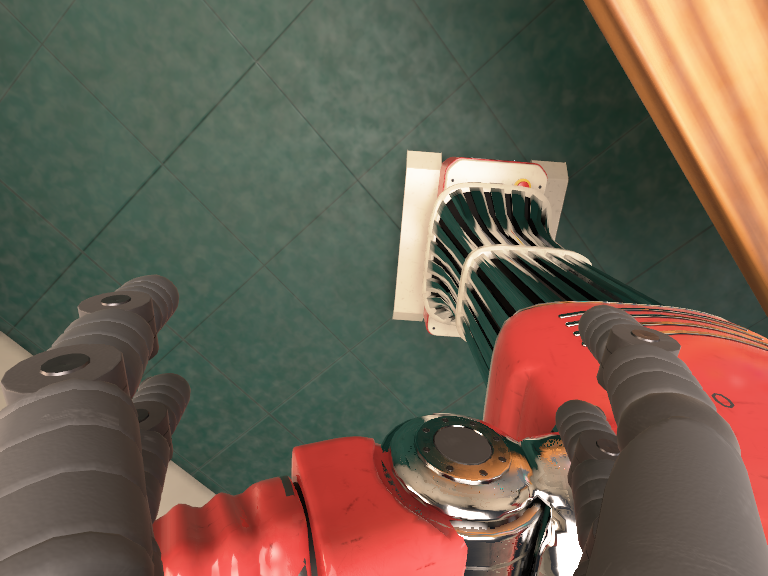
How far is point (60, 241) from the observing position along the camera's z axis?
52.68 inches

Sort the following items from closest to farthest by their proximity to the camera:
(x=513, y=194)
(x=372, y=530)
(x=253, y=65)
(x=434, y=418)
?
(x=372, y=530)
(x=434, y=418)
(x=513, y=194)
(x=253, y=65)

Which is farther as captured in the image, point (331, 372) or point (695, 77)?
point (331, 372)

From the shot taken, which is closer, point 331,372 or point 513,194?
point 513,194

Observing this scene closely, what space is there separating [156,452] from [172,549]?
9.6cm

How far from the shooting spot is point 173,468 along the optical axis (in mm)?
1645

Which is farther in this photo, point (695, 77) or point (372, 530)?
point (695, 77)

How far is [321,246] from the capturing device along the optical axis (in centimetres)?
133.8

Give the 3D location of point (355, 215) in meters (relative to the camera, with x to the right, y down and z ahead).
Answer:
(-0.097, -0.246, 1.301)

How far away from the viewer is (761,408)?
26.9 cm

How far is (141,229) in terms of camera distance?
132.2 centimetres

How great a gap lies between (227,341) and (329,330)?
0.40 meters

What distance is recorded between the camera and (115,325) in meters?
0.09

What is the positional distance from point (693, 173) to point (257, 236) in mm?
1175

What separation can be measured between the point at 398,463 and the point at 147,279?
0.561 ft

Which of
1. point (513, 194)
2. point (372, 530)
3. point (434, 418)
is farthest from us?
point (513, 194)

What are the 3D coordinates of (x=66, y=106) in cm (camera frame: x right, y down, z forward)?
(-98.9, -56.5, 119.4)

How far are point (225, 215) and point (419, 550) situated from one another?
1.31 metres

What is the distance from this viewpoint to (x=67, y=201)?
1292 mm

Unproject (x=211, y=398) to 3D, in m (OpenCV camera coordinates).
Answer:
(-0.698, 0.447, 1.552)

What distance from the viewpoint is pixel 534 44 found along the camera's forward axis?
1.13m

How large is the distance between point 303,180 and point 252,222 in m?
0.23

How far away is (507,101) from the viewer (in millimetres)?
1181
